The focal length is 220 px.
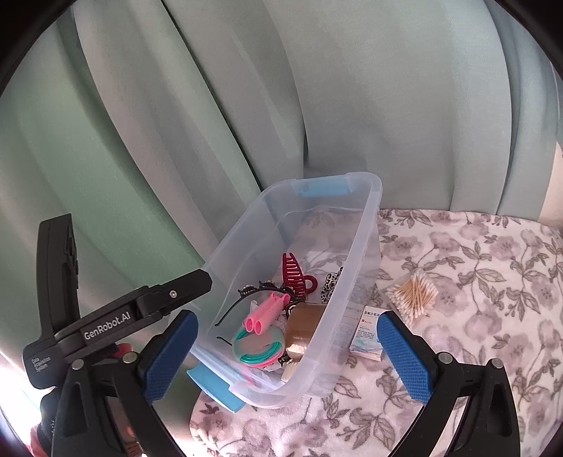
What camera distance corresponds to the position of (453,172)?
27.3 cm

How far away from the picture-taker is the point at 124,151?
254mm

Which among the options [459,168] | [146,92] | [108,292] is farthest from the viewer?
[108,292]

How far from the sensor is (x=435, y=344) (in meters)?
0.224

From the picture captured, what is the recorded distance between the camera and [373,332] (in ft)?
0.866

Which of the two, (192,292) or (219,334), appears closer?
(192,292)

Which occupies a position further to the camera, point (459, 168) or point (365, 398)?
point (459, 168)

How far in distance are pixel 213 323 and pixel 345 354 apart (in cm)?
19.3

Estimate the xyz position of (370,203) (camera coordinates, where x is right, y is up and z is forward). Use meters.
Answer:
(0.099, 0.051, 0.235)

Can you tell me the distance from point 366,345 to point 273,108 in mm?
400

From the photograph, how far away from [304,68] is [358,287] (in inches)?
12.20

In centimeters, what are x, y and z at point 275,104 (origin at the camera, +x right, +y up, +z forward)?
(-1.7, 24.8, 31.6)

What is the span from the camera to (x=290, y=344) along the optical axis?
259 mm

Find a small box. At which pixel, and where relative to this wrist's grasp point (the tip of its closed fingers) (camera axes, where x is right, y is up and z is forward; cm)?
(366, 332), offset (11.1, -8.0, 13.9)

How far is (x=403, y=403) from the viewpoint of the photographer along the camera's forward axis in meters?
0.192

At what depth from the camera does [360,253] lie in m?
0.195

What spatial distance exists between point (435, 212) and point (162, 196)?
19.09 inches

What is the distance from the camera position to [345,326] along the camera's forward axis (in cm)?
23.2

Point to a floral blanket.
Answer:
[475, 253]
